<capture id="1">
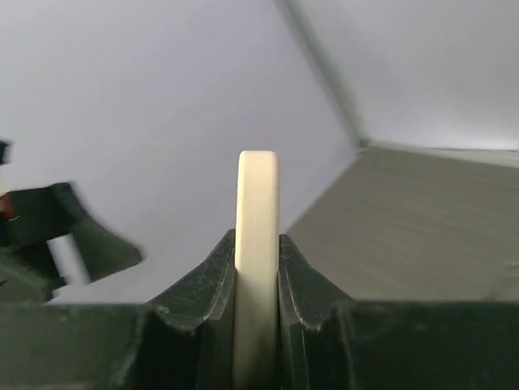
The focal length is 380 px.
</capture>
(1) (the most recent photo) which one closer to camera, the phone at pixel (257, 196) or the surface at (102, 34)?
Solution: phone at pixel (257, 196)
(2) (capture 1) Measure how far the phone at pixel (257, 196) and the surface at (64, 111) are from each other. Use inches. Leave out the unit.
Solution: 27.0
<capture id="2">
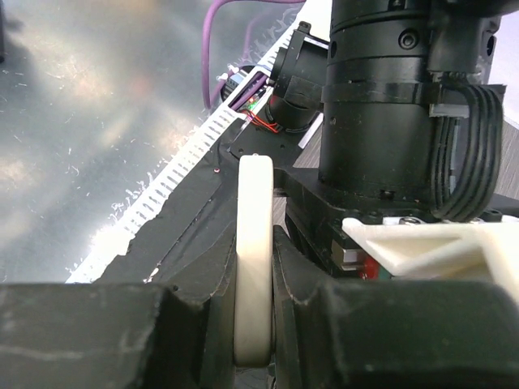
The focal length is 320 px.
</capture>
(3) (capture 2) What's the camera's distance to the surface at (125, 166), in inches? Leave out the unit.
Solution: 15.2
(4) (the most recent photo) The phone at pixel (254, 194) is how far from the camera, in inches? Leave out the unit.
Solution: 4.1
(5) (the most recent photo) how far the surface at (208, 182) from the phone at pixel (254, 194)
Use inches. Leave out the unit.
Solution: 11.8
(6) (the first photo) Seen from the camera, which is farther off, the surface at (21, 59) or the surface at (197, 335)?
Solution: surface at (21, 59)
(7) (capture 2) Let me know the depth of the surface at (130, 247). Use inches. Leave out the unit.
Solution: 14.1
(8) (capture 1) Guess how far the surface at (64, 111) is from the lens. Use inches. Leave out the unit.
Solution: 26.7
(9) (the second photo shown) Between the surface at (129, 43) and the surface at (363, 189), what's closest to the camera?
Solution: surface at (363, 189)
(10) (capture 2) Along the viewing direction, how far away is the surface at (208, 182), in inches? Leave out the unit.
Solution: 15.6
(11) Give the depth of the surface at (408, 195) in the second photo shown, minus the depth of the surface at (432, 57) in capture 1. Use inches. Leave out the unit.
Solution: -23.0
